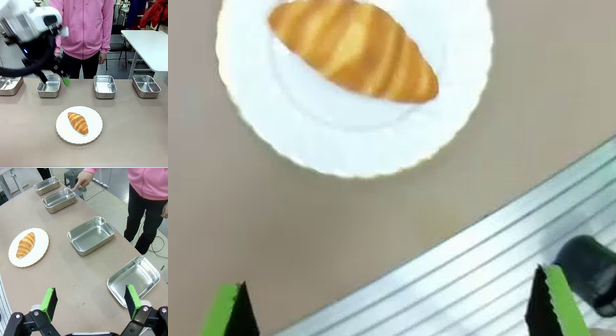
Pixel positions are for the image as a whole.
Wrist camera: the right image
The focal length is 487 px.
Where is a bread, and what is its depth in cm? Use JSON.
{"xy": [353, 47], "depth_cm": 35.0}
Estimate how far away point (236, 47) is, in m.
0.369
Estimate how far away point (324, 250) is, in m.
0.427
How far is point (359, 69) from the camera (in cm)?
35.8
